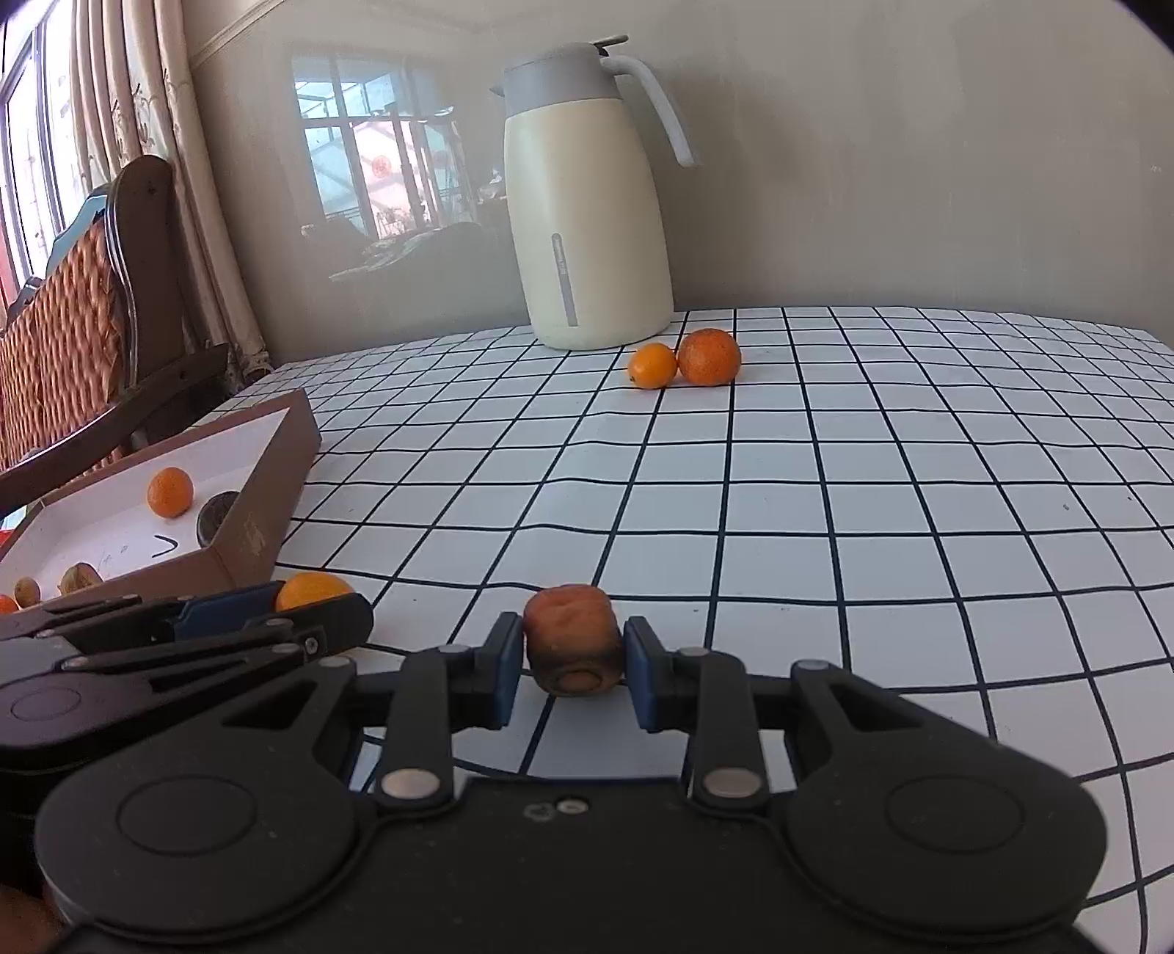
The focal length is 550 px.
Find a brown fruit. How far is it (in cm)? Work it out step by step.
Location: (569, 624)
Endpoints: (561, 586), (584, 694)
Size in pixels = sqrt((584 - 561)^2 + (694 - 586)^2) = 110 px
Physical size ≈ 2.9 cm
Distance from the camera = focal length * physical size / size in pixels = 550 * 2.9 / 110 = 14.5 cm
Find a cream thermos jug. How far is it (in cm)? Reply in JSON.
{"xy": [580, 194], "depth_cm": 38.9}
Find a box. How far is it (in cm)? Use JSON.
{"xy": [221, 455], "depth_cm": 37.9}
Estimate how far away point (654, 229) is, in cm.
42.4
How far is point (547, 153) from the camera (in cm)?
37.7
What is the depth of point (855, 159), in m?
0.407
